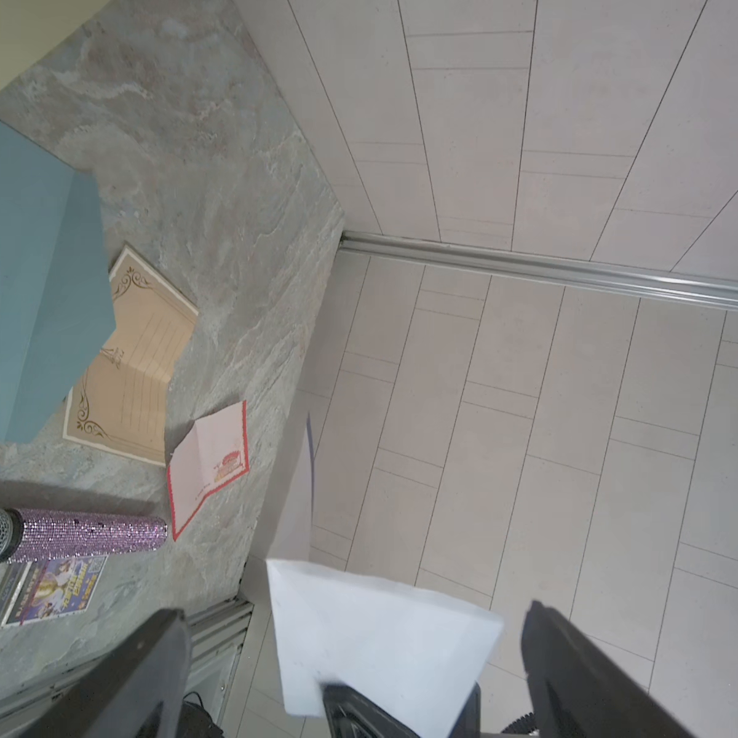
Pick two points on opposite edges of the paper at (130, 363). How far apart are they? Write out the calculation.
Physical size ≈ 17.9 cm
Edge pixels: (111, 452), (151, 267)
Size in pixels = sqrt((151 - 111)^2 + (452 - 267)^2) = 189 px
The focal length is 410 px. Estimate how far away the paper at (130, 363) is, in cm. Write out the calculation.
Distance from the camera = focal length * physical size / size in pixels = 410 * 17.9 / 189 = 38.8 cm
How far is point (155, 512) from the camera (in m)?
0.52
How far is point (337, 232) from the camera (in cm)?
78.1
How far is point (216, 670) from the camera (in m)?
0.73
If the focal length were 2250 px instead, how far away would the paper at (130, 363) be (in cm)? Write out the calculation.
Distance from the camera = focal length * physical size / size in pixels = 2250 * 17.9 / 189 = 213.1 cm
